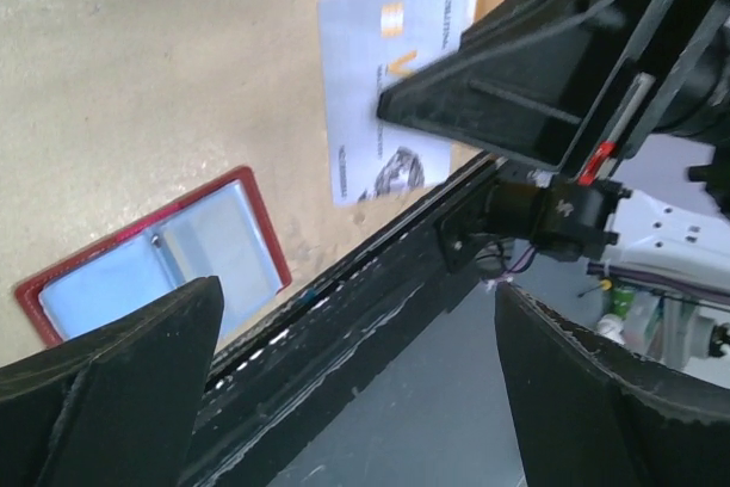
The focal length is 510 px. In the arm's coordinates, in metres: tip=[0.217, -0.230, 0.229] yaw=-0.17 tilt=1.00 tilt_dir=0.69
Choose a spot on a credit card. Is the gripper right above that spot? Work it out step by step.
Credit card: pixel (359, 57)
Going straight down, the gripper lands at: (98, 206)
Gap right in the picture ≈ 0.033 m
Gap up in the picture ≈ 0.071 m
Picture right, in the arm's axes = (cos(yaw), sin(yaw)) = (cos(-0.17), sin(-0.17)) = (0.986, -0.169)
Picture up, in the arm's axes = (-sin(yaw), cos(yaw)) = (0.169, 0.986)
Move = gap right × picture right + gap up × picture up = 0.033 × (0.986, -0.169) + 0.071 × (0.169, 0.986) = (0.045, 0.064) m
New position = tip + move = (0.217, -0.230) + (0.045, 0.064) = (0.262, -0.166) m
Length of the move = √(0.045² + 0.064²) = 0.078 m
Lined up (within 0.02 m)? 0.078 ≥ 0.02, so no
